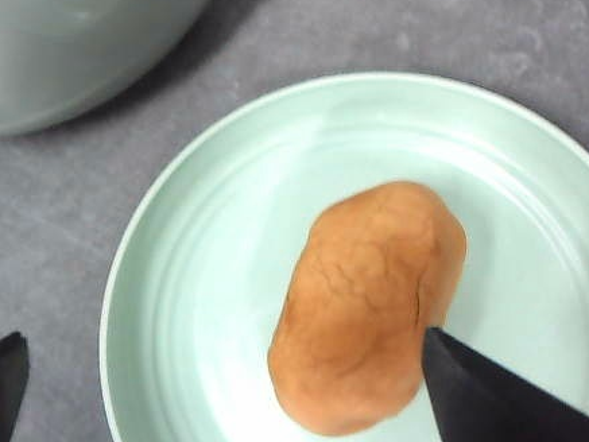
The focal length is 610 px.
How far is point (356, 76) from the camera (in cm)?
24.5
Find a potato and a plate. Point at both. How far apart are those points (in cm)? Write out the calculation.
Potato: at (380, 263), depth ~ 19.1 cm
Plate: at (551, 293), depth ~ 22.2 cm
Difference across the image ~ 7.1 cm
Depth difference = 22.2 - 19.1 = 3.1 cm
Straight-line distance = sqrt(difference across the image**2 + depth difference**2) = sqrt(7.1**2 + 3.1**2) = 7.7 cm
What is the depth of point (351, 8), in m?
0.29
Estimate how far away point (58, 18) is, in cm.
22.8
